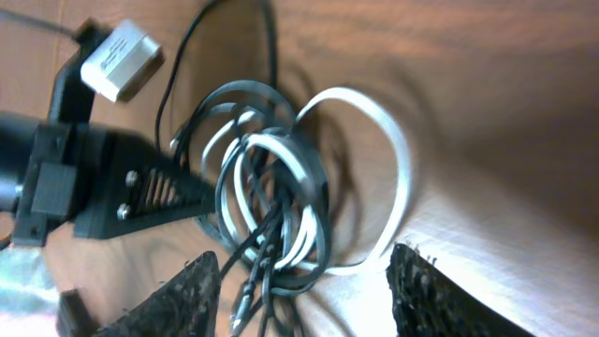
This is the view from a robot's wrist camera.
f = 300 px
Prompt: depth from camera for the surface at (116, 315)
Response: It's roughly 39.1 cm from the lens.

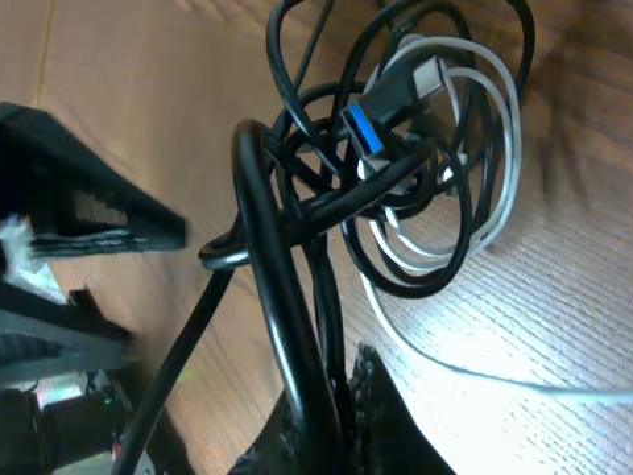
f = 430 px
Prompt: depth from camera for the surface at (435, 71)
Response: It's roughly 13.8 cm from the lens.

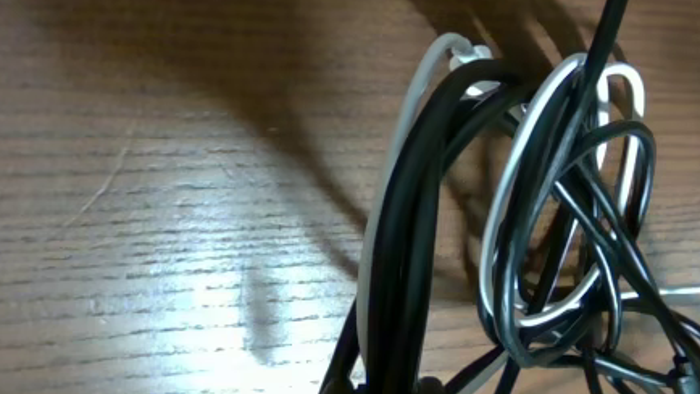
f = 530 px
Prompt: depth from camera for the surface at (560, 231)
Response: It's roughly 16.6 cm from the lens.

